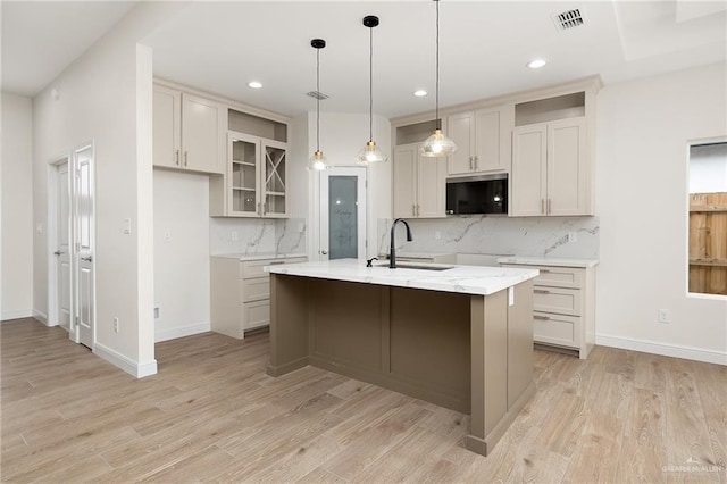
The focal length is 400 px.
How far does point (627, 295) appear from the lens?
3932 millimetres

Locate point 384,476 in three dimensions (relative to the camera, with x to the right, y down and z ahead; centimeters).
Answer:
(10, 112, 191)

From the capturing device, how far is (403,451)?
2127 mm

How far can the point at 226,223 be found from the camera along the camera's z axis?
485 centimetres

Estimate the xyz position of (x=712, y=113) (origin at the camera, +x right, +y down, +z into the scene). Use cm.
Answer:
(309, -114, 354)

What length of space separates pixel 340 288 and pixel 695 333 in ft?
10.6

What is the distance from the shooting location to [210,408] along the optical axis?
2633mm

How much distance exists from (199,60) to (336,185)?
6.94ft

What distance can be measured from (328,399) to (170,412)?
1.02 meters

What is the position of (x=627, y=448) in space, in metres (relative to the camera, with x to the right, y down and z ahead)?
(1.41, 1.10, 2.14)

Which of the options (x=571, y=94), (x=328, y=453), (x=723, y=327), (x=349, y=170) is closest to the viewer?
(x=328, y=453)

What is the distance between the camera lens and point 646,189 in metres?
3.82

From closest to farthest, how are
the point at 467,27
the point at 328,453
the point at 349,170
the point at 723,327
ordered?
the point at 328,453, the point at 467,27, the point at 723,327, the point at 349,170

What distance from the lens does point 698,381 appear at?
3070 millimetres

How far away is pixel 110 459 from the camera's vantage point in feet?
6.72

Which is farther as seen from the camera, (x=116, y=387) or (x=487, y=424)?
(x=116, y=387)

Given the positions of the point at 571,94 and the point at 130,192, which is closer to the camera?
the point at 130,192

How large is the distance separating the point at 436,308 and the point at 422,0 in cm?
201

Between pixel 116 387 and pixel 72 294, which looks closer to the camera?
pixel 116 387

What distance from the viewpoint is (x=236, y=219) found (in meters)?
4.97

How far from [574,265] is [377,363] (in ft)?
6.75

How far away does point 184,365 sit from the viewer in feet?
11.4

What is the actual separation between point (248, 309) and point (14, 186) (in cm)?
360
